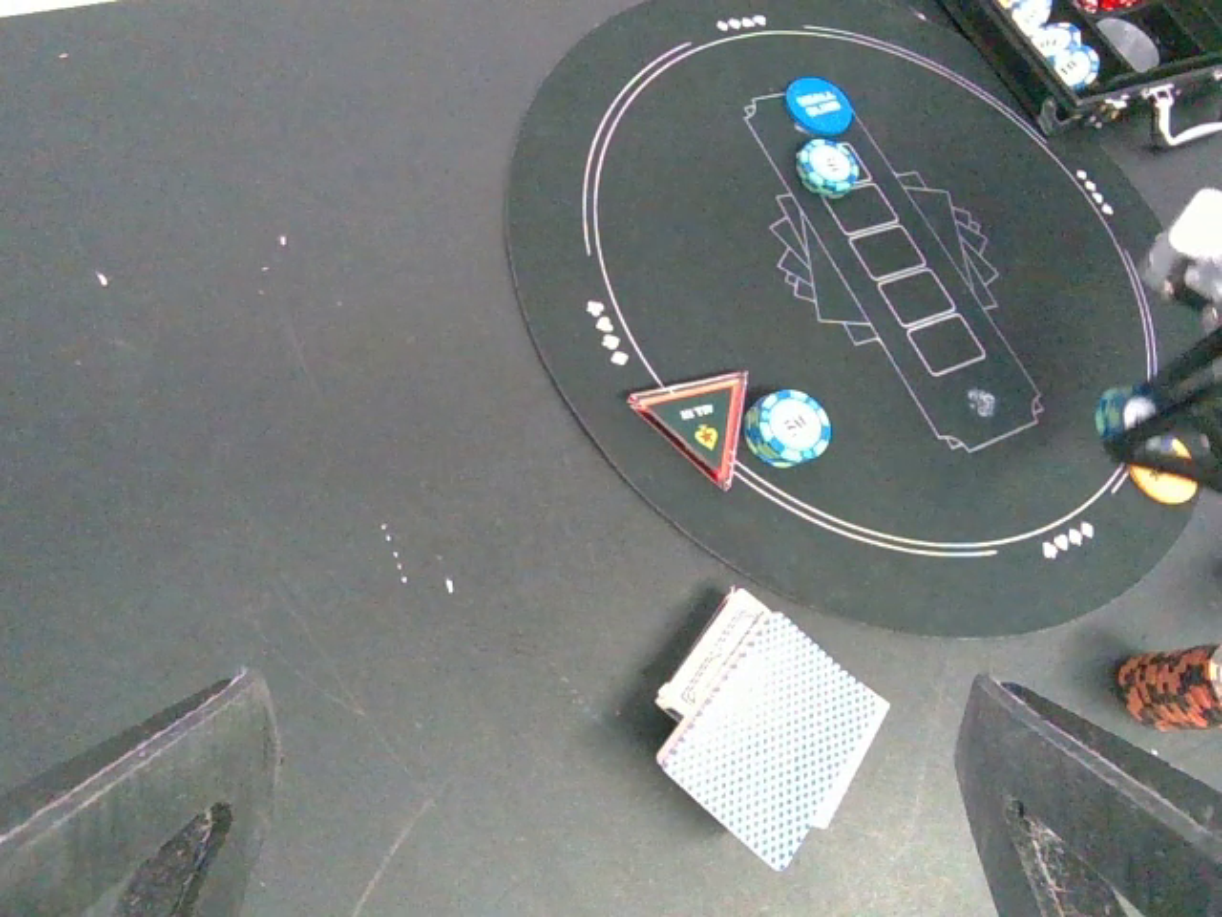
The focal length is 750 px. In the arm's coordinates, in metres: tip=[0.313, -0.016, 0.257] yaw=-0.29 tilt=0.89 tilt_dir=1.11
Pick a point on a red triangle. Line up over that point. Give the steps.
Red triangle: at (697, 421)
Where the gripper would land: (496, 776)
Error right in the picture: about 0.091 m
Error up in the picture: about 0.176 m
Picture right, in the arm's axes = (cos(yaw), sin(yaw)) = (cos(-0.29), sin(-0.29)) = (0.958, -0.286)
Picture up, in the arm's axes = (-sin(yaw), cos(yaw)) = (0.286, 0.958)
Move = error right * picture right + error up * picture up = 0.091 * (0.958, -0.286) + 0.176 * (0.286, 0.958) = (0.138, 0.143) m
New position = tip + move = (0.313, -0.016) + (0.138, 0.143) = (0.451, 0.127) m
Distance to move = sqrt(0.138^2 + 0.143^2) = 0.199 m
Lined up to begin with (within 0.02 m)? 0.199 >= 0.02, so no
